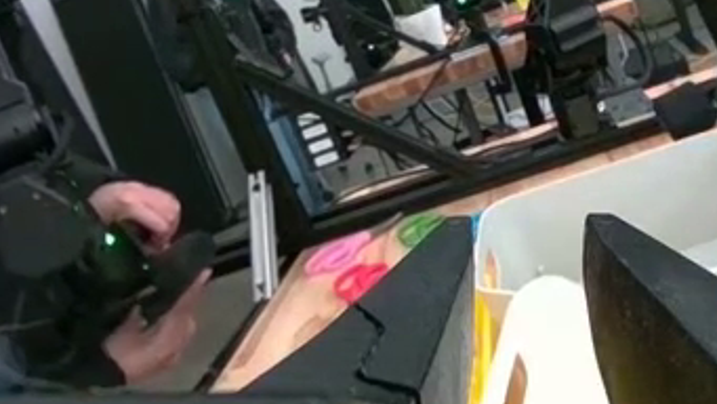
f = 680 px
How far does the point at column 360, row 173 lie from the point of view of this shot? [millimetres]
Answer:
Roughly 936 millimetres.
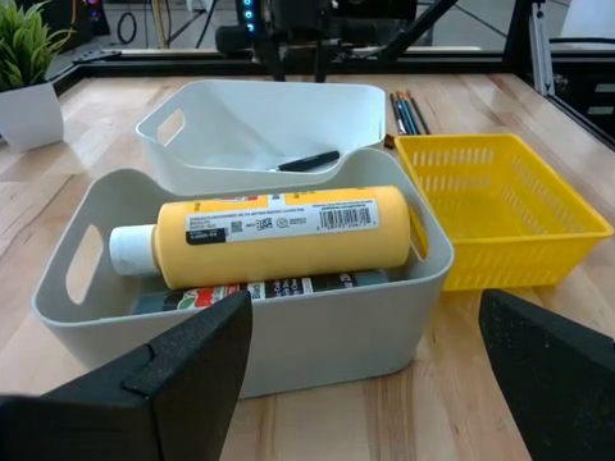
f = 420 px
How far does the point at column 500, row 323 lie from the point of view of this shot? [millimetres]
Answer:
Roughly 93 millimetres.
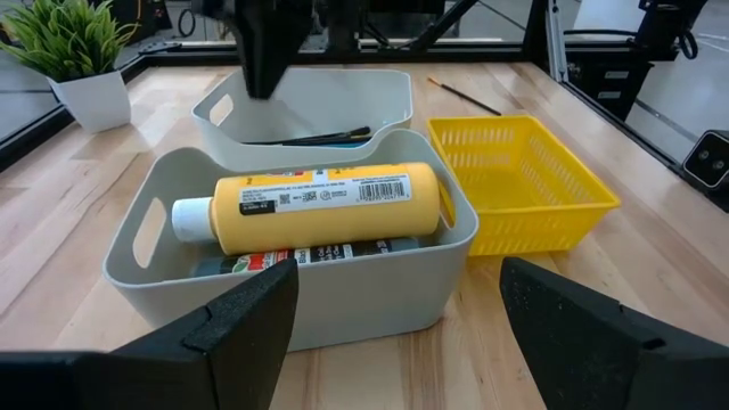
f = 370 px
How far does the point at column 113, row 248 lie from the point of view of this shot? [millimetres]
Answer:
Roughly 188 millimetres.
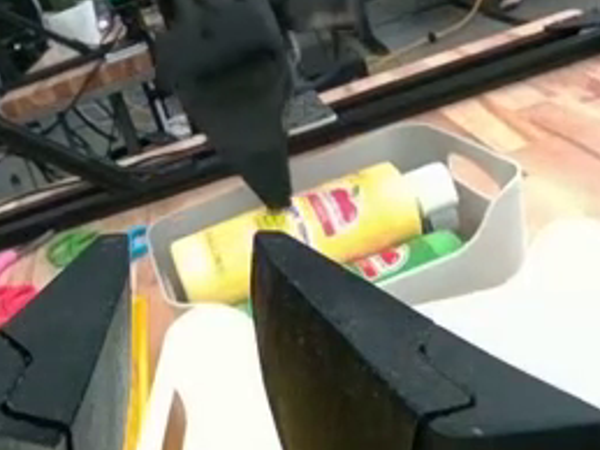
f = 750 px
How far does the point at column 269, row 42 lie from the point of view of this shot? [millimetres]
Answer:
Roughly 358 millimetres.
